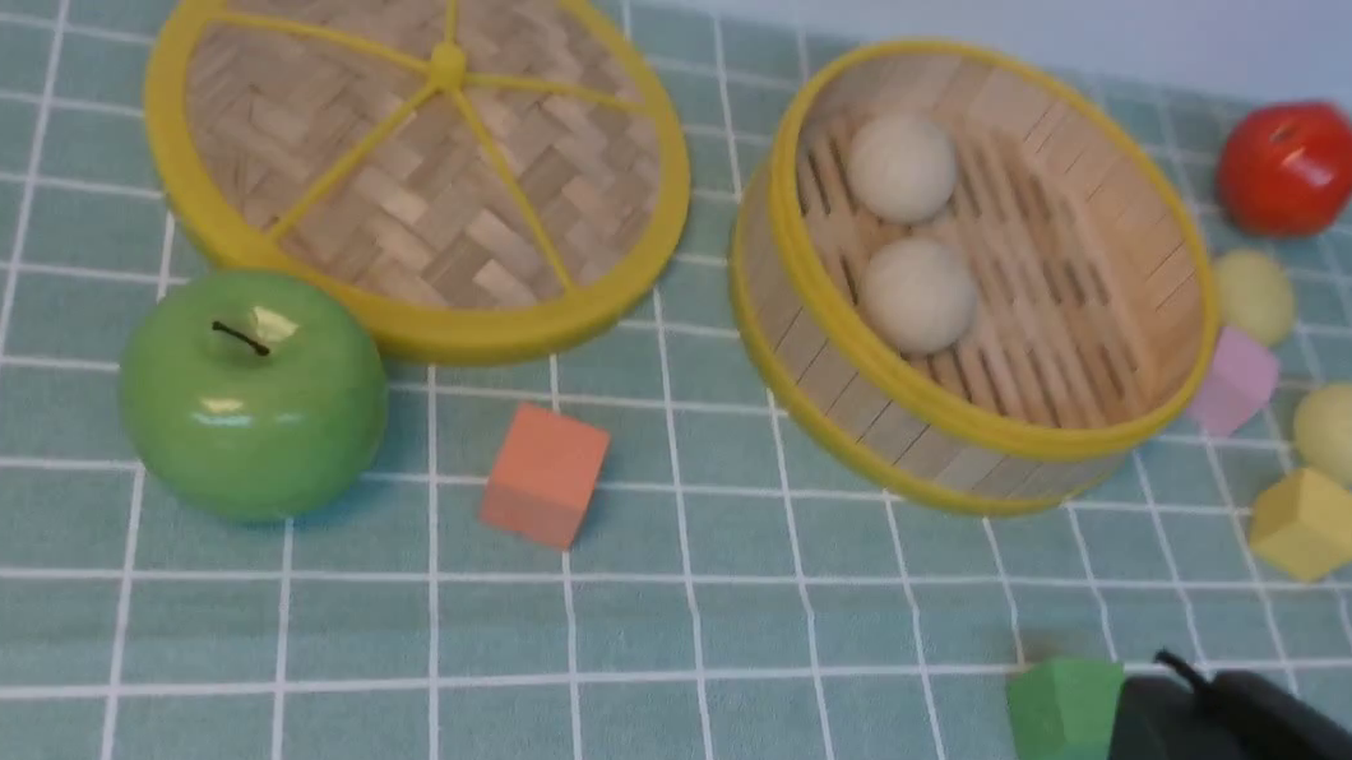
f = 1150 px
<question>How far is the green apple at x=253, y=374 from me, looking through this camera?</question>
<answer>34.7 cm.</answer>
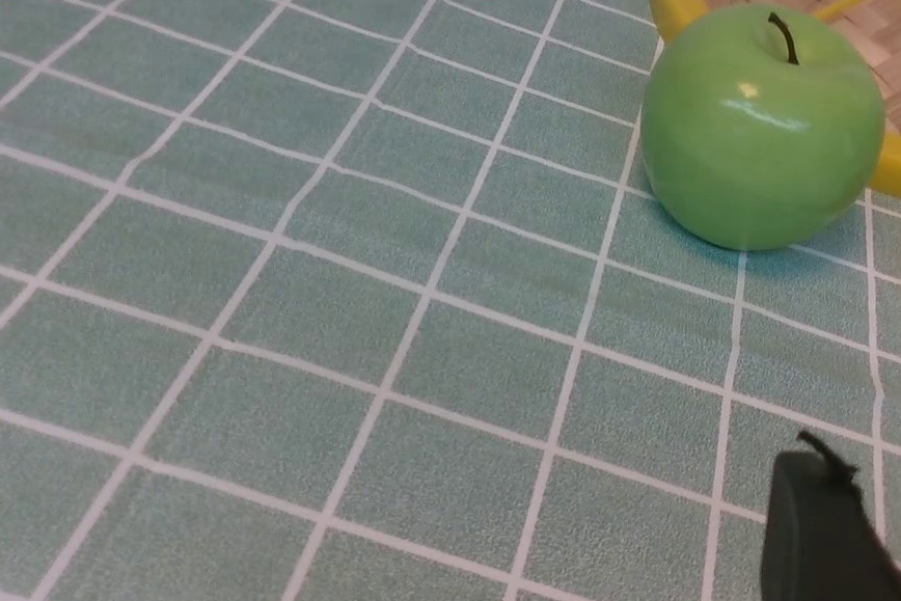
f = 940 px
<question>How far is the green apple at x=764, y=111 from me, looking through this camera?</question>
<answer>28.4 cm.</answer>
